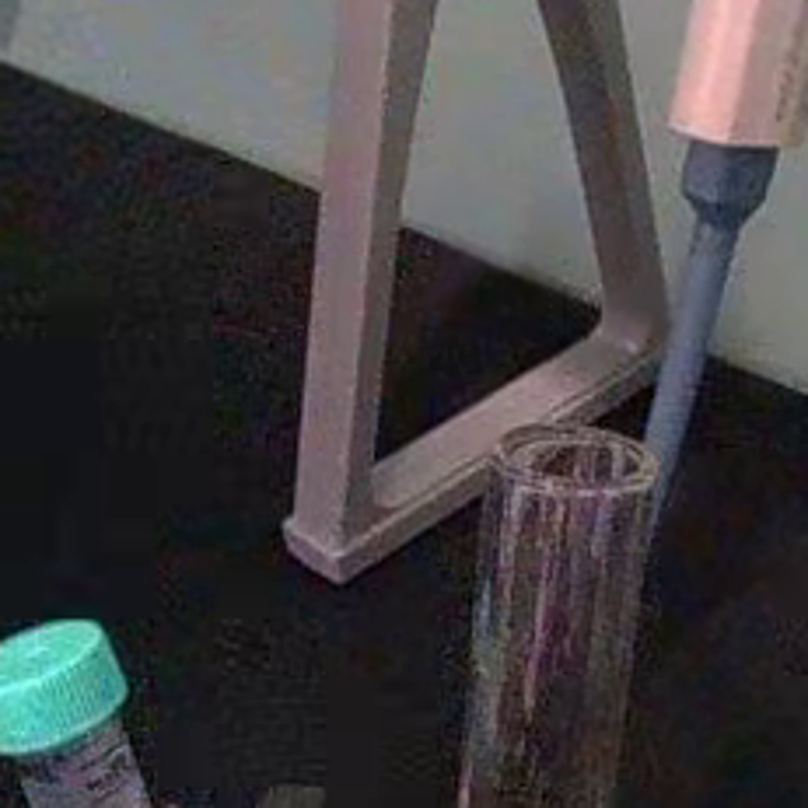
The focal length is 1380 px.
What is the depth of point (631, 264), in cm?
47.5
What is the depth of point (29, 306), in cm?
55.6
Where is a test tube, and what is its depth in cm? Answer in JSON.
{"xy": [568, 498], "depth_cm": 13.7}
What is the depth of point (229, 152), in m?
0.684
